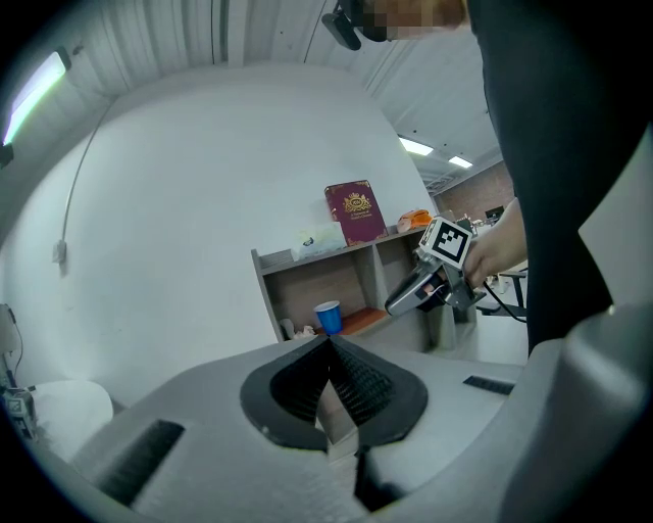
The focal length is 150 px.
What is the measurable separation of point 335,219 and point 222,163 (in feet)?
1.53

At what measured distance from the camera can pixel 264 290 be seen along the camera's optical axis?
311 mm

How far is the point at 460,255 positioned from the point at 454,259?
13 mm

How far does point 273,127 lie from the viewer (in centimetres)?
53.9

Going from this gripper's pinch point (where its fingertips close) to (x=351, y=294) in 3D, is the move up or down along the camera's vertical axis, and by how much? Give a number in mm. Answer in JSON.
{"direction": "down", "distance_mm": 73}

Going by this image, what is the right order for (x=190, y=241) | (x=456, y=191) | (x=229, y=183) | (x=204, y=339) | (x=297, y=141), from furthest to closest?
(x=456, y=191) → (x=297, y=141) → (x=229, y=183) → (x=190, y=241) → (x=204, y=339)

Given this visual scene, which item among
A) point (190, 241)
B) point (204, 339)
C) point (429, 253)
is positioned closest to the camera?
point (429, 253)

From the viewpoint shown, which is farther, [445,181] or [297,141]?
[445,181]

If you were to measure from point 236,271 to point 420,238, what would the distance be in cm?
69.3

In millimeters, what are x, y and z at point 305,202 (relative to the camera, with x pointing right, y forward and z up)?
(-76, 525, 197)

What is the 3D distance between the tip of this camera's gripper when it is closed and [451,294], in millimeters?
244

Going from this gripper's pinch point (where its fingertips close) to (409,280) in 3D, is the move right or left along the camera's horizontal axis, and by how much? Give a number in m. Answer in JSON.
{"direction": "right", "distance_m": 0.151}

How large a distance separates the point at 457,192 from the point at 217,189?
6.22m

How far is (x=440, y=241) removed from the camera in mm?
213

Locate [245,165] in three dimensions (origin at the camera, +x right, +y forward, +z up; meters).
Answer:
(-0.299, 0.475, 0.339)

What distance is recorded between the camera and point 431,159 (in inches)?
118.97

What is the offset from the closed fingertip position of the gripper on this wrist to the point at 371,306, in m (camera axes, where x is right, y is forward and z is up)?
(0.145, 0.387, -0.112)

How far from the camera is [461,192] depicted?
12.661ft

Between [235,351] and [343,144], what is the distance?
3.059 ft

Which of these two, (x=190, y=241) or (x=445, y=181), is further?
(x=445, y=181)

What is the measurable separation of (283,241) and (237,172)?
0.31m

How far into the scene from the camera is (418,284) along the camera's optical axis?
0.24 meters

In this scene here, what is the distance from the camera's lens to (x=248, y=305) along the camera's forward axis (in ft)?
1.35

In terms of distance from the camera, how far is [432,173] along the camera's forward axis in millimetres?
3689

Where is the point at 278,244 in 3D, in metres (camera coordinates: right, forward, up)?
(-0.154, 0.468, 0.043)

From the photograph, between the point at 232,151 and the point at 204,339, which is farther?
the point at 232,151

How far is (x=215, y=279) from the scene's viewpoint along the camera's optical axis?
393mm
